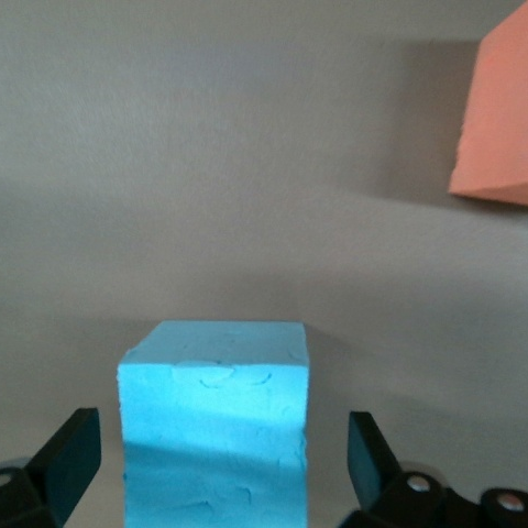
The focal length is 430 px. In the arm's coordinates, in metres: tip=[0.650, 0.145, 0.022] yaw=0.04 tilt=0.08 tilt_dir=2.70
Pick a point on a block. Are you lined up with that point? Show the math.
Block: at (215, 418)
Going straight down, the gripper lands at: (227, 420)
Offset right in the picture ≈ 0.000 m
Offset up in the picture ≈ 0.014 m
Picture right, in the arm's axes = (cos(yaw), sin(yaw)) = (cos(0.04), sin(0.04)) = (0.999, 0.040)
Picture up, in the arm's axes = (-sin(yaw), cos(yaw)) = (-0.040, 0.999)
Move = offset right × picture right + offset up × picture up = 0.000 × (0.999, 0.040) + 0.014 × (-0.040, 0.999) = (-0.001, 0.014) m
Target = tip + move = (0.650, 0.145) + (-0.001, 0.014) = (0.649, 0.159) m
Length of the move = √((-0.001)² + 0.014²) = 0.014 m
Lined up (within 0.02 m)? 0.014 < 0.02, so yes
